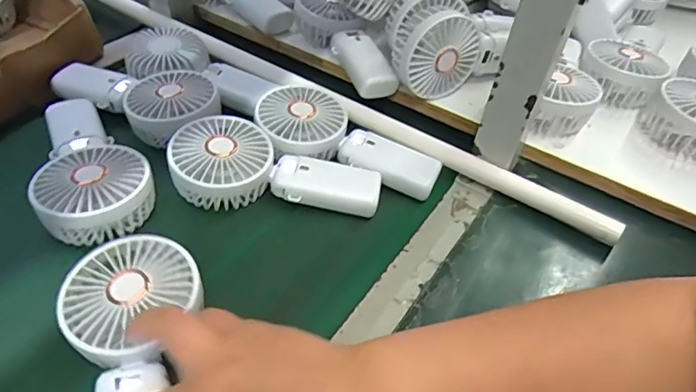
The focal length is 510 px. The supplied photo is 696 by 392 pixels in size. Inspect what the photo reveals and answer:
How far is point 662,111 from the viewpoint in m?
0.505

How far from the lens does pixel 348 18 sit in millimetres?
561

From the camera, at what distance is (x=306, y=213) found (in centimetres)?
44.7

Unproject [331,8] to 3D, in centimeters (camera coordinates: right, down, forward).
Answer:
(-1.9, -20.9, 56.9)

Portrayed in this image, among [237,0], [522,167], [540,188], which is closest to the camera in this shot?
[540,188]

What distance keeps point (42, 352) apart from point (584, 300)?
34.9cm

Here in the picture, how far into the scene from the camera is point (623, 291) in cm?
31.4

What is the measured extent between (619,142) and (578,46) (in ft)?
0.485

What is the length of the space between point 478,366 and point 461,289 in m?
0.120

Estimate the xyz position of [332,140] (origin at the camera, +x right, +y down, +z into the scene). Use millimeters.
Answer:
(-14, -51, 463)

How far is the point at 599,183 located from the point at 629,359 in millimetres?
242

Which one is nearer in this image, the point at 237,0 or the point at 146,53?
the point at 146,53

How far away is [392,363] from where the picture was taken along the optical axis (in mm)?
275

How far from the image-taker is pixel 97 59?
1.903 ft

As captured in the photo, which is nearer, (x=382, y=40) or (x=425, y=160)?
(x=425, y=160)

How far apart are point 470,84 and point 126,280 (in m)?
0.400

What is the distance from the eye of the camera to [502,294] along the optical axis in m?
0.390

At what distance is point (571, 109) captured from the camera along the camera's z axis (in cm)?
47.3

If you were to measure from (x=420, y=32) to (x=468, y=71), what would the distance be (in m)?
0.080

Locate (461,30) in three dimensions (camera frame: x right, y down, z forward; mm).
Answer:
(110, -159, 491)

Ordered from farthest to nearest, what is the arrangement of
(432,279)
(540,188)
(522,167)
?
(522,167), (540,188), (432,279)

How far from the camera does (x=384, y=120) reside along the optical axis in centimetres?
50.7

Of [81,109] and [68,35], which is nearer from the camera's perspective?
[81,109]
